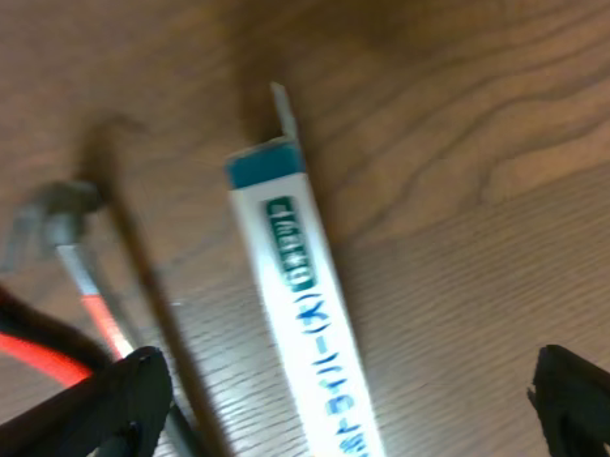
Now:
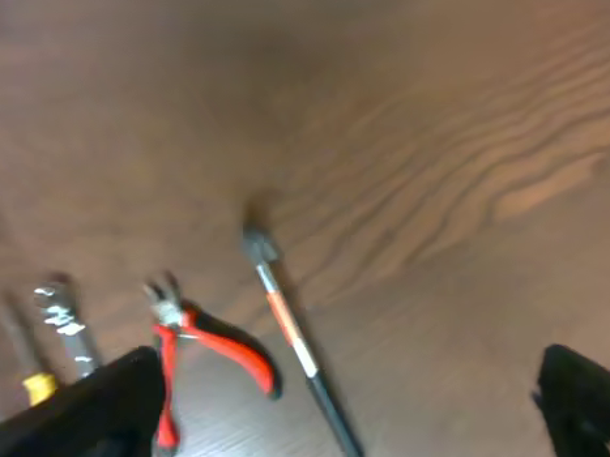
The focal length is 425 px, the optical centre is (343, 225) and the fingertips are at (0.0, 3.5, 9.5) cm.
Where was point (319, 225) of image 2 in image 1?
[207, 176]
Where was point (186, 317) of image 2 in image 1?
out of view
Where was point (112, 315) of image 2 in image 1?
out of view
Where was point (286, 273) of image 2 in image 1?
[144, 250]
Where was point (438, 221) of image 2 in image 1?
[397, 187]
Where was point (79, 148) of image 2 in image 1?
out of view
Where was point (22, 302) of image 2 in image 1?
out of view
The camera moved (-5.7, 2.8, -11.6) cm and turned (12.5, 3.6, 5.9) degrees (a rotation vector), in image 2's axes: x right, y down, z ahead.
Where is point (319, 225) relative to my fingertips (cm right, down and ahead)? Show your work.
Match in image 1: (207, 176)
Lens distortion: small
With the camera's turn undone = (207, 176) rotated by (-12.5, -3.6, -5.9) degrees = (177, 285)
Disparity in x = 177 - 319 = -142 px
Pixels from centre = 177 - 343 = -166 px
Depth = (focal length * move right - pixels from centre * move ahead) / disparity = (425 * (-5.7) - (-166) * (-11.6)) / (-142) = (-2422.5 - 1925.6) / (-142) = -4348.1 / (-142) = 30.6 cm
Right of the camera = (x - centre x) * depth / focal length = (319 - 343) * 30.6 / 425 = -1.7 cm
Down from the camera = (y - centre y) * depth / focal length = (225 - 225) * 30.6 / 425 = 0.0 cm
From the fingertips = (right, down, depth) - fingertips = (-1.7, 0.0, 30.6) - (0.0, 3.5, 9.5) = (-1.7, -3.5, 21.1) cm
Between the fingers? no
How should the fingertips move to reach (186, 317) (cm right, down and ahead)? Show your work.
Match in image 1: out of view, so can't triangulate
Depth by eye ≈ 27.2 cm
Right of the camera = (x - centre x) * depth / focal length = (186 - 343) * 27.2 / 425 = -10.0 cm
Down from the camera = (y - centre y) * depth / focal length = (317 - 225) * 27.2 / 425 = 5.9 cm
From the fingertips = (right, down, depth) - fingertips = (-10.0, 5.9, 27.2) - (0.0, 3.5, 9.5) = (-10.0, 2.4, 17.7) cm
Between the fingers? no
